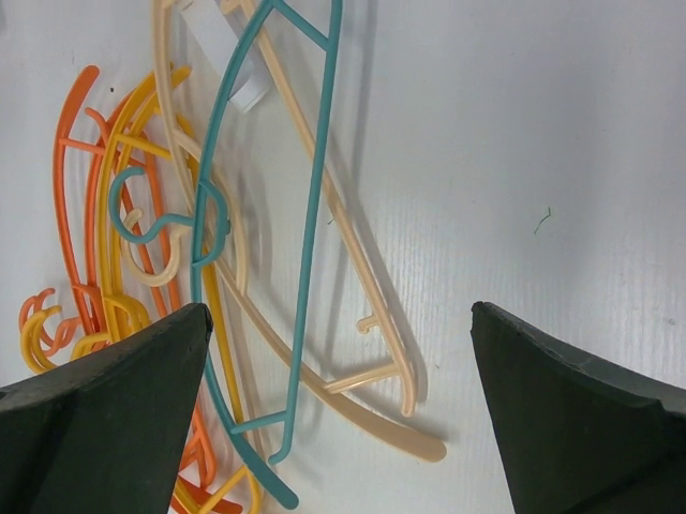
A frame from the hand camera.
### farther from camera: the spot at pixel column 569, row 454 than the spot at pixel column 623, row 162? Write 1 for yes and 0 for no.
0

### Determine the distance from the spot at pixel column 561, row 97 to the spot at pixel column 569, row 454. [centimetres]
22.6 centimetres

### what's the real distance the spot at pixel column 416, row 74 to the spot at pixel column 250, row 77
[centimetres]
11.3 centimetres

### Is the spot at pixel column 416, row 74 at a shallower depth than the spot at pixel column 566, row 408? Write 1 for yes and 0 for no.
0

### Find the difference in distance from the camera, the spot at pixel column 250, row 77 versus the spot at pixel column 561, row 97. [centimetres]
6.2 centimetres

### Estimate the distance that separates the spot at pixel column 623, row 162 and the spot at pixel column 566, row 408. [centimetres]
20.8 centimetres

